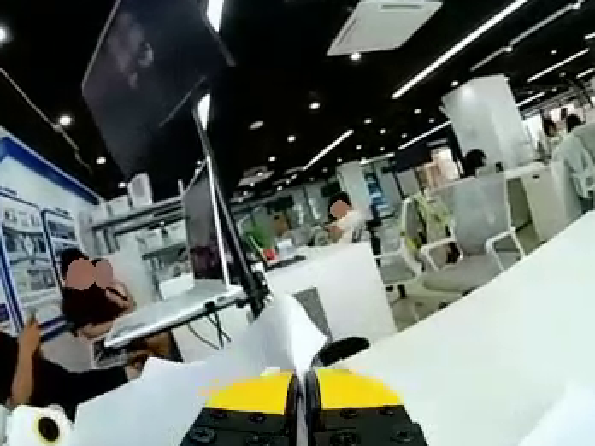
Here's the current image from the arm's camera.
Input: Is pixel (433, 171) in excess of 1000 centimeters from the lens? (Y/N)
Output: N
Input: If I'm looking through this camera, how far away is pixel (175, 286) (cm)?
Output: 184.3 centimeters
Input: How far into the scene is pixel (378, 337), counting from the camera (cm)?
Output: 203.9 centimeters
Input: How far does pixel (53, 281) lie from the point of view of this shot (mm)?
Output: 2755 millimeters
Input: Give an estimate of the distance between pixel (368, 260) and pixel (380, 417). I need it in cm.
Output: 201.9 centimeters
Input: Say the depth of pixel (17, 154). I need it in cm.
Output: 258.4 centimeters
